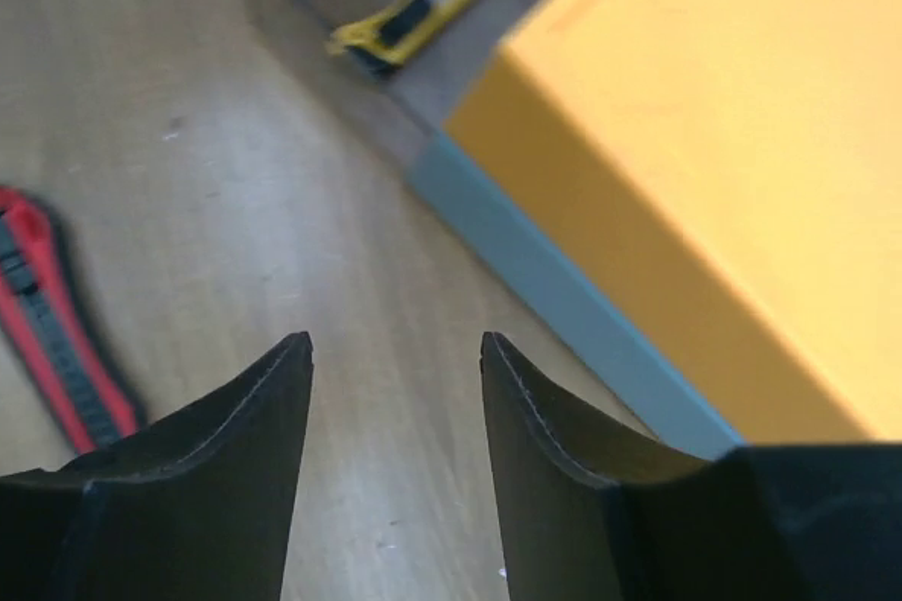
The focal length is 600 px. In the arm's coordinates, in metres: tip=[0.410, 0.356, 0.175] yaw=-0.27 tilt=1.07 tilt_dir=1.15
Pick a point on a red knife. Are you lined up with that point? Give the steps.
Red knife: at (43, 320)
Spot straight below the gripper: (328, 361)
Offset right in the picture ≈ -0.124 m
Offset up in the picture ≈ 0.018 m
Picture right, in the arm's axes = (cos(yaw), sin(yaw)) = (cos(-0.27), sin(-0.27)) = (0.964, -0.267)
Picture up, in the arm's axes = (-sin(yaw), cos(yaw)) = (0.267, 0.964)
Move = offset right * picture right + offset up * picture up = -0.124 * (0.964, -0.267) + 0.018 * (0.267, 0.964) = (-0.115, 0.050) m
New position = tip + move = (0.410, 0.356) + (-0.115, 0.050) = (0.295, 0.406) m
Length of the move = sqrt((-0.115)^2 + 0.050^2) = 0.125 m
Lined up (within 0.02 m)? 0.125 >= 0.02, so no
